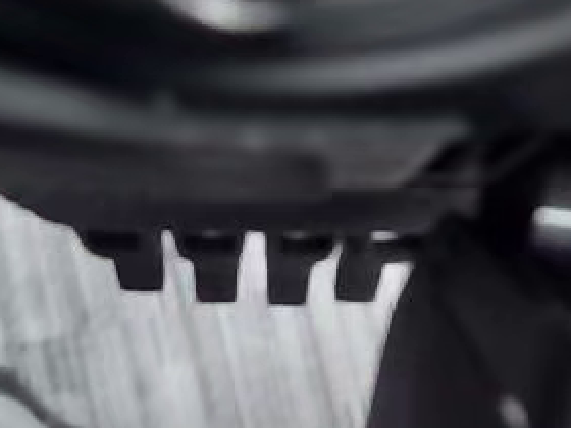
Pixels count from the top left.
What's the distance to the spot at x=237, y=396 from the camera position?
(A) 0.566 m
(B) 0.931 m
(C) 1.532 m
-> A
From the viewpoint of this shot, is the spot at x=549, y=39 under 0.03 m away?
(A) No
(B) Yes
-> A
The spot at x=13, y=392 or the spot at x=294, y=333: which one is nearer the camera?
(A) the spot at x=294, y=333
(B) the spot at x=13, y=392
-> B
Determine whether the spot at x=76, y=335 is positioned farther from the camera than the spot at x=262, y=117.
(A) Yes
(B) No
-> A
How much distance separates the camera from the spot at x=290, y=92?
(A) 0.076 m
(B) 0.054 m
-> B
